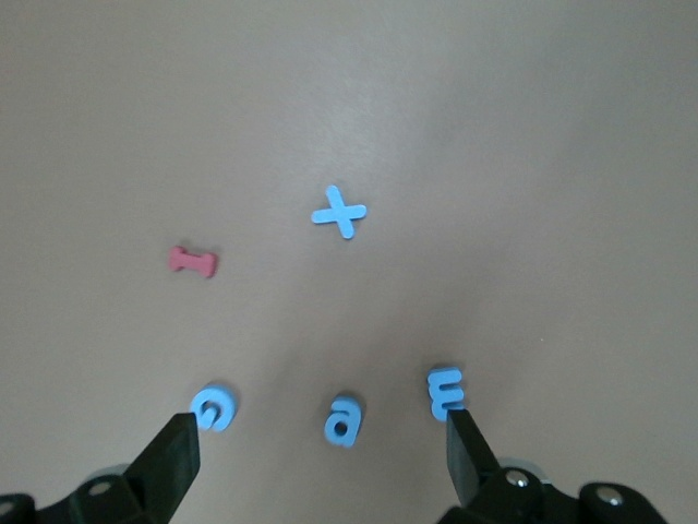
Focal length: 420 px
please estimate depth for the point at [284, 114]
Roughly is fine. Reply in plain English.
About 302 mm from the camera.
Say how far the point at [284, 114] is from the point at [188, 452]. Roughly is fine. Reply in plain English.
Roughly 236 mm.
Check which of the point at [188, 452] and the point at [529, 139] is farther from the camera. Reply in plain English.
The point at [529, 139].
